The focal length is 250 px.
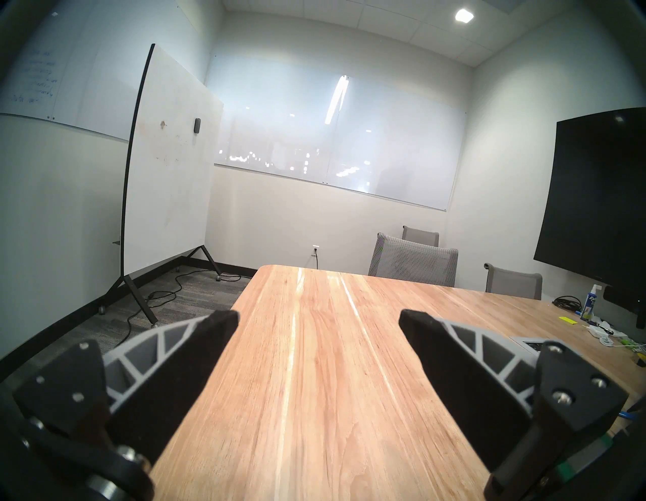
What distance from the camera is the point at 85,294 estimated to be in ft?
4.675

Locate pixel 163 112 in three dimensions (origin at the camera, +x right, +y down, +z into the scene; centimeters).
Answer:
(-109.9, -94.5, 151.0)

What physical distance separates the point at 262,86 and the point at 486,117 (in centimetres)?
248.2

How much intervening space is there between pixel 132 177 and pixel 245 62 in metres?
2.038

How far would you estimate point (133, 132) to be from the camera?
1293 mm

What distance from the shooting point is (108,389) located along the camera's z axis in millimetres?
51

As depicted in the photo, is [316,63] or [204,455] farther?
[316,63]

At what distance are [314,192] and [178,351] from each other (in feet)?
9.289

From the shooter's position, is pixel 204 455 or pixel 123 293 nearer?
pixel 204 455

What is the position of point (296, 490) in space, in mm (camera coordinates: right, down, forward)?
(-25, 234, 198)

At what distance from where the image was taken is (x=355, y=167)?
9.132ft

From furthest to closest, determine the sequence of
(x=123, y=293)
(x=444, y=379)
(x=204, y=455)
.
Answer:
(x=123, y=293) → (x=204, y=455) → (x=444, y=379)

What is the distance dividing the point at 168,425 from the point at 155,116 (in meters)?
1.973

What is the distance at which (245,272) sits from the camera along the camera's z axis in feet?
9.673

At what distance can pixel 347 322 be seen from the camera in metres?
0.591

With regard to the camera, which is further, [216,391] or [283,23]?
[283,23]

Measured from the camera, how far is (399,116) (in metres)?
2.698

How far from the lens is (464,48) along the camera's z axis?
229.4 cm

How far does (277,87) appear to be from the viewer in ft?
8.483

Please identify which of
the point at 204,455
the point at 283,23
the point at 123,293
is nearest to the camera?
the point at 204,455

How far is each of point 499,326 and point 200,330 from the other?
927 millimetres

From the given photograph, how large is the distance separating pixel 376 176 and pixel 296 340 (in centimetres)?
264.4

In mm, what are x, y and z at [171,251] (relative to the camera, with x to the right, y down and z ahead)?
(-1304, 17, 2024)
